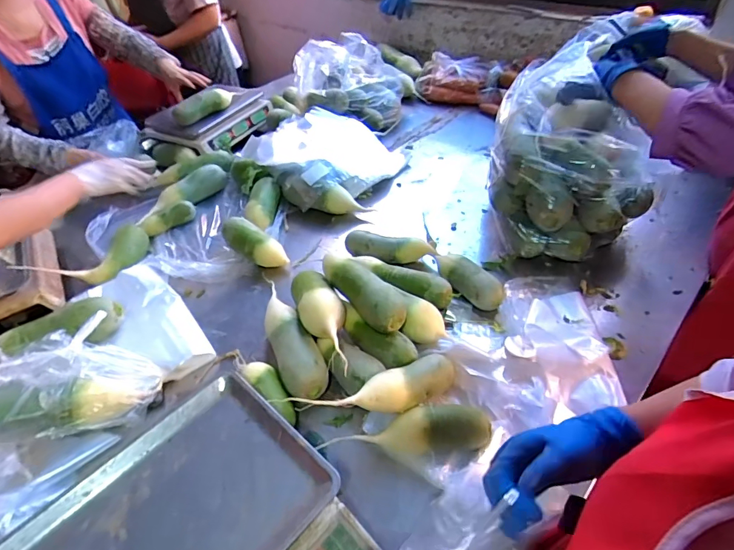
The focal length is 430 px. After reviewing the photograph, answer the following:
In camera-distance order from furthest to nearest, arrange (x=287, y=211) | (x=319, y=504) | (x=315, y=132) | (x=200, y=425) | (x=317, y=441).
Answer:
(x=315, y=132)
(x=287, y=211)
(x=317, y=441)
(x=200, y=425)
(x=319, y=504)

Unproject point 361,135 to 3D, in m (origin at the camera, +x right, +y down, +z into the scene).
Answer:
(-0.016, -0.401, 1.227)

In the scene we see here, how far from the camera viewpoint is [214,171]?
45.70 inches

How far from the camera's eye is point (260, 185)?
1.02 metres

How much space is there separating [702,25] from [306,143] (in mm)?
1016

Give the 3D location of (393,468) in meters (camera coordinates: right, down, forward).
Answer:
(0.036, 0.268, 0.591)

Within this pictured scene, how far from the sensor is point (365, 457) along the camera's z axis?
0.61 meters

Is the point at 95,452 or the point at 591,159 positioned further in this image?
the point at 591,159

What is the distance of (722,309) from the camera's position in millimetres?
697

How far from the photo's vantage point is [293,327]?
694 mm

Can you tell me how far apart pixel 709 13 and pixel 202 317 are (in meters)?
1.39

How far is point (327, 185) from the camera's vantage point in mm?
1028

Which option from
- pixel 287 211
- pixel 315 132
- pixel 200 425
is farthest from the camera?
pixel 315 132

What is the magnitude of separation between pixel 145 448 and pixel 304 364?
232 millimetres

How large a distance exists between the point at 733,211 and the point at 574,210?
256 mm

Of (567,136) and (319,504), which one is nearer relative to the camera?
(319,504)

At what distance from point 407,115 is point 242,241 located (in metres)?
0.86

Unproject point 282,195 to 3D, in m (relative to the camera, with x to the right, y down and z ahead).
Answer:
(-0.213, -0.201, 1.071)

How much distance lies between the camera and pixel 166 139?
1.31 meters

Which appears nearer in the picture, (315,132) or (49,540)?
(49,540)

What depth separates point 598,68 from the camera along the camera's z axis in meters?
0.73

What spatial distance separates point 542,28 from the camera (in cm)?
133.4

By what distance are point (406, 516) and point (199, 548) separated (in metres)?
0.24
